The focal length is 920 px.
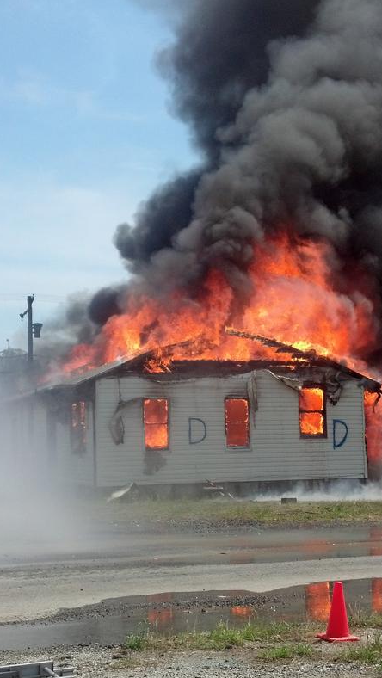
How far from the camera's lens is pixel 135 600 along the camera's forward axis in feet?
30.5

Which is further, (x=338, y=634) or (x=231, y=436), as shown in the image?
(x=231, y=436)

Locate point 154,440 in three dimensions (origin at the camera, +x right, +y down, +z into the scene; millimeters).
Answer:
(-992, 2743, 24832)

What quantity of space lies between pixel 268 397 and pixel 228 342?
1.91 m

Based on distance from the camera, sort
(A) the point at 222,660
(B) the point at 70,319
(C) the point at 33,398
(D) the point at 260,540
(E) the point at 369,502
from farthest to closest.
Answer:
(B) the point at 70,319 → (C) the point at 33,398 → (E) the point at 369,502 → (D) the point at 260,540 → (A) the point at 222,660

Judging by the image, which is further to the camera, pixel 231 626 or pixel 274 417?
pixel 274 417

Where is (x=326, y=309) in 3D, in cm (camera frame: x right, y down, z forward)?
(404, -88, 2741)

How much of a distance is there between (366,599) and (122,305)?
23077mm

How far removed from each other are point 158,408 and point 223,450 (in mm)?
2150

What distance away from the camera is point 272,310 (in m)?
27.3

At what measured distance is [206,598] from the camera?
370 inches

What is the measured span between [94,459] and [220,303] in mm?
6546

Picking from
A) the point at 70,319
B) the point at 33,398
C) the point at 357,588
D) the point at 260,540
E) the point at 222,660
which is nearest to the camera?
the point at 222,660

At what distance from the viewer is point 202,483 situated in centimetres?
2471

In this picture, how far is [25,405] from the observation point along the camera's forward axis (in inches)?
1343

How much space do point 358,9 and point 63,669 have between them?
3207 cm

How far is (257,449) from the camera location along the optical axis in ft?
83.7

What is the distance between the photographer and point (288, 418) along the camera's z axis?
2595 cm

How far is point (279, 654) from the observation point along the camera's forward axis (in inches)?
257

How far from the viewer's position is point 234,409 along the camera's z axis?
25882mm

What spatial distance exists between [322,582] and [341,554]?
242 centimetres

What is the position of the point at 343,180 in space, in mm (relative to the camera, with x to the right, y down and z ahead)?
(5437, -5644, 32869)

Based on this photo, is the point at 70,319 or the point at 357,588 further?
the point at 70,319
